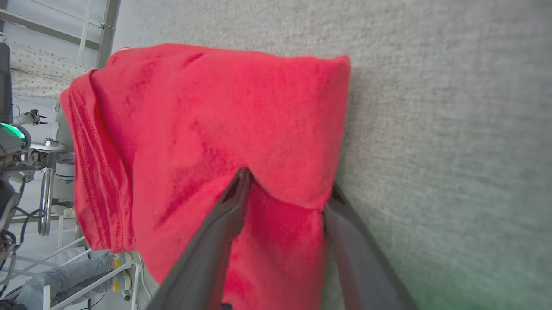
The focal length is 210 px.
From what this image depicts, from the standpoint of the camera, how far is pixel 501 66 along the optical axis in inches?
2.09

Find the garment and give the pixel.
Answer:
[206, 121]

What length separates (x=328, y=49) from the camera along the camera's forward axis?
0.301 ft

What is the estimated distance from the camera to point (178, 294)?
55 millimetres

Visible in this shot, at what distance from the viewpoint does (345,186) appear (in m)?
0.09
